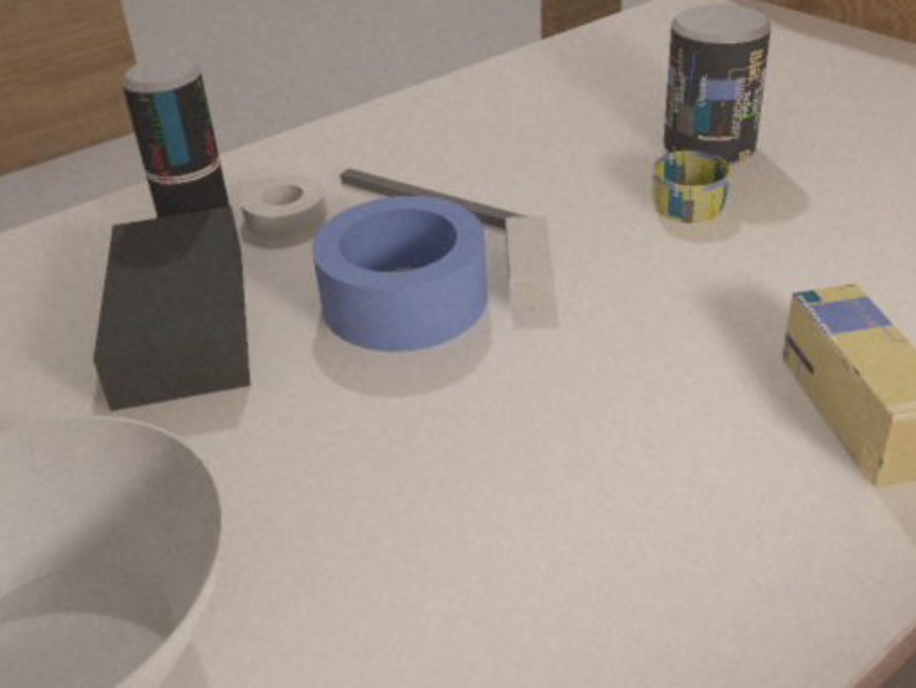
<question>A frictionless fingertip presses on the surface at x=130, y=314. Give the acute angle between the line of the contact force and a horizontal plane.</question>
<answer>Roughly 90°</answer>
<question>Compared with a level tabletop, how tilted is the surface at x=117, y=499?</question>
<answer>Roughly 60°</answer>
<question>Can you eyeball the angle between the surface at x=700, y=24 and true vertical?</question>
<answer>Roughly 88°</answer>
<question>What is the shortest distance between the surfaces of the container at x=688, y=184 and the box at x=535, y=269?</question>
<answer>Roughly 9 cm</answer>
